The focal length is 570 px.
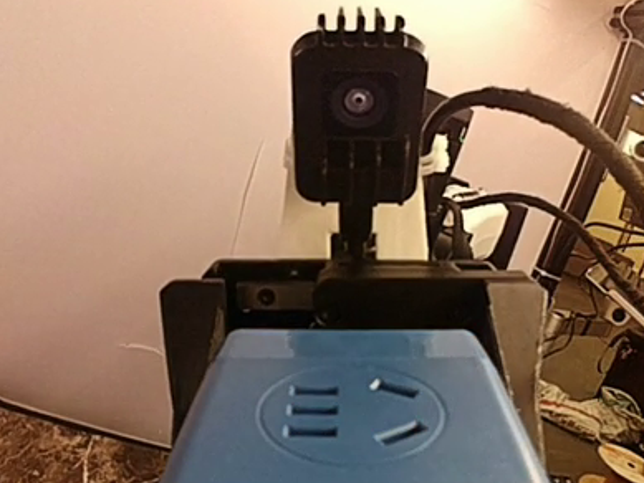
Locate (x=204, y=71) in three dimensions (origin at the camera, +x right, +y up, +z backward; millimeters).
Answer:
(-136, 196, -628)

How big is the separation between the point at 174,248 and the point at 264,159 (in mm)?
154

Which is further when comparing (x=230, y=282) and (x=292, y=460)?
(x=230, y=282)

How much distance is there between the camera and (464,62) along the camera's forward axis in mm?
663

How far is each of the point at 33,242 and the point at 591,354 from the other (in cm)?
424.2

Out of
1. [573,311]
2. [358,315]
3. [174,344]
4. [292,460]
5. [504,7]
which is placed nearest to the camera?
[292,460]

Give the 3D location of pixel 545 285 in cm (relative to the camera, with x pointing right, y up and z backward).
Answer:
(30.9, -5.9, -74.2)

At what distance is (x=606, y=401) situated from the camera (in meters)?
3.31

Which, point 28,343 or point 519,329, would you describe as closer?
point 519,329

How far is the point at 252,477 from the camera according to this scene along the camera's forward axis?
2.88 inches

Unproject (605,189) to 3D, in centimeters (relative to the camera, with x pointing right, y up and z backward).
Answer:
(38.7, 7.5, -71.1)

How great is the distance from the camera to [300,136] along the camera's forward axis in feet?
0.52

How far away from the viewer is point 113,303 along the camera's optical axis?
0.69m

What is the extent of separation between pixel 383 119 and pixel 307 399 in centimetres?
8.9

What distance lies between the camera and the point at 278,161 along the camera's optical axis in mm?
667

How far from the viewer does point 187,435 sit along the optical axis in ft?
0.27

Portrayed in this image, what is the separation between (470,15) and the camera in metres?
0.65

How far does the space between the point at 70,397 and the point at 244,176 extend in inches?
15.29

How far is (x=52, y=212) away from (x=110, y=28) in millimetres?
231

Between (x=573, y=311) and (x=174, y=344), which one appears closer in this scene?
(x=174, y=344)

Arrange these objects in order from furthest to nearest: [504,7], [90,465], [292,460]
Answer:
1. [504,7]
2. [90,465]
3. [292,460]

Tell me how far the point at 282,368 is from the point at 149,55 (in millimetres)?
596

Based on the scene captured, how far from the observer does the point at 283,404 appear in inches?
3.61
